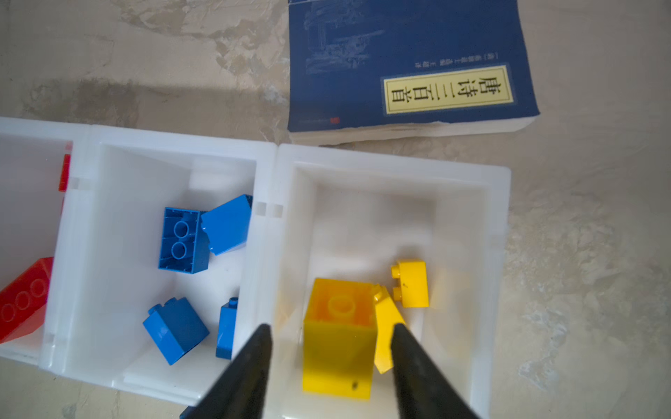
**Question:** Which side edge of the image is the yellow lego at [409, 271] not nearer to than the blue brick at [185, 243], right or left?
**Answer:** left

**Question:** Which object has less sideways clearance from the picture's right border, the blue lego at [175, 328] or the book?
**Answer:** the book

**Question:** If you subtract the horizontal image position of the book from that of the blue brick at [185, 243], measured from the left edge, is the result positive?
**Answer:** no

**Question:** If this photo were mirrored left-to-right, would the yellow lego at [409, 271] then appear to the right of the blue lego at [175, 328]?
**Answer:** no

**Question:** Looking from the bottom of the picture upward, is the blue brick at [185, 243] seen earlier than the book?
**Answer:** yes

